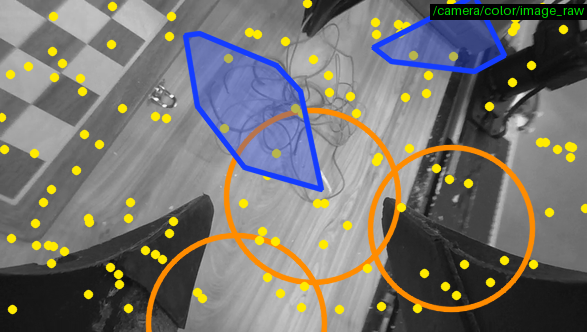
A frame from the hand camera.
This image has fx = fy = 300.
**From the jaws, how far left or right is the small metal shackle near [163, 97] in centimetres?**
The side-to-side move that centers the gripper on the small metal shackle near [163, 97] is 12.4 cm left.

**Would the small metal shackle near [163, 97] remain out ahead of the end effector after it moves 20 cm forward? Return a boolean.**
false

